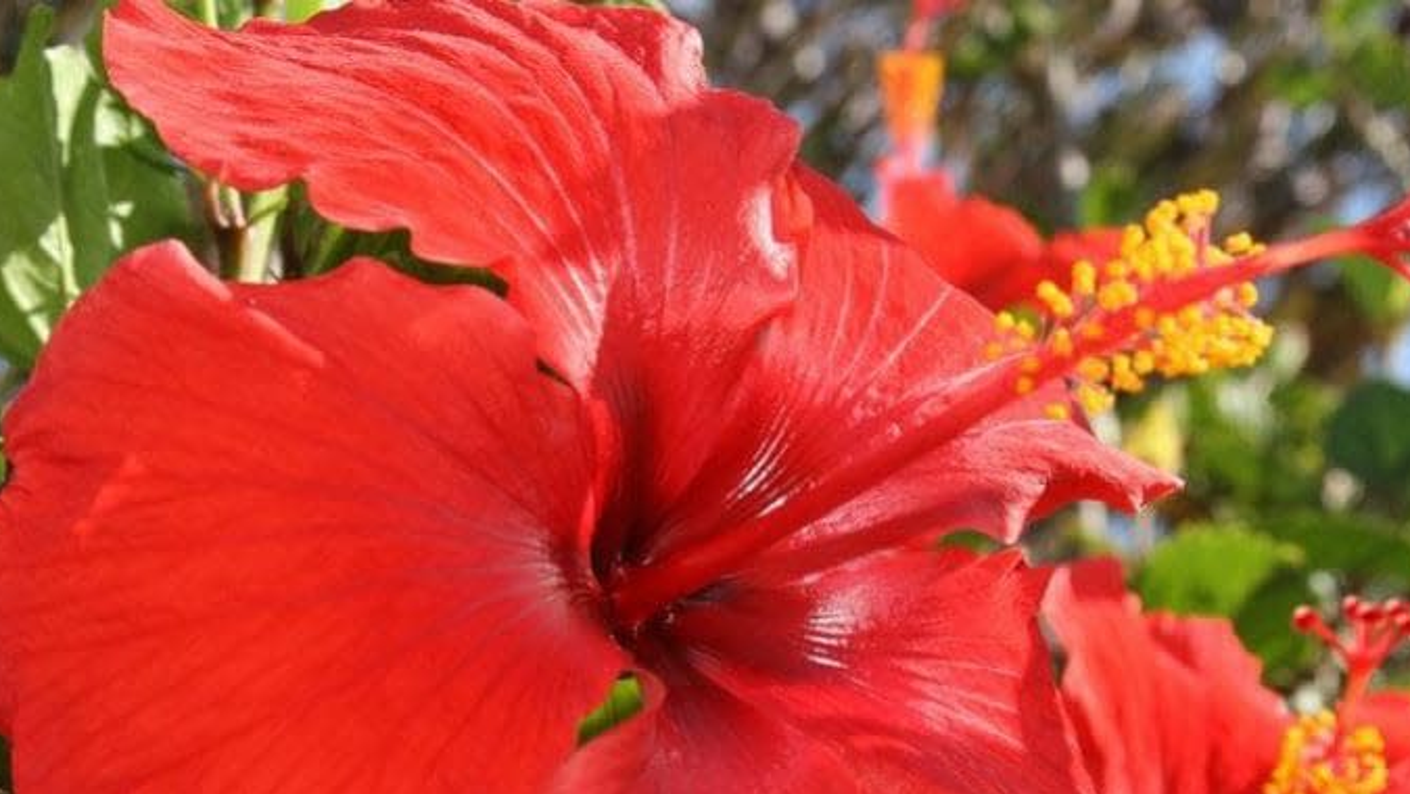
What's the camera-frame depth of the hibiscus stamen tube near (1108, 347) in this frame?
27.5 centimetres
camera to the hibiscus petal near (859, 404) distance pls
28.3 centimetres
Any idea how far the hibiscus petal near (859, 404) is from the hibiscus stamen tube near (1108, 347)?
2.2 centimetres
